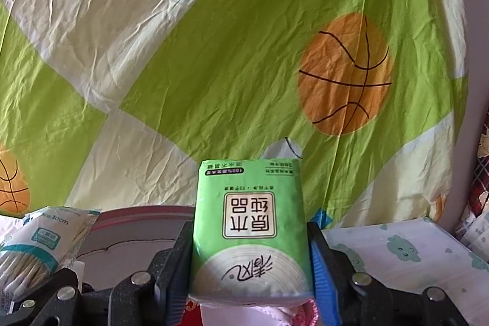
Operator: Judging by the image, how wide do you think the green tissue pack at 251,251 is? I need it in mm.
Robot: 47
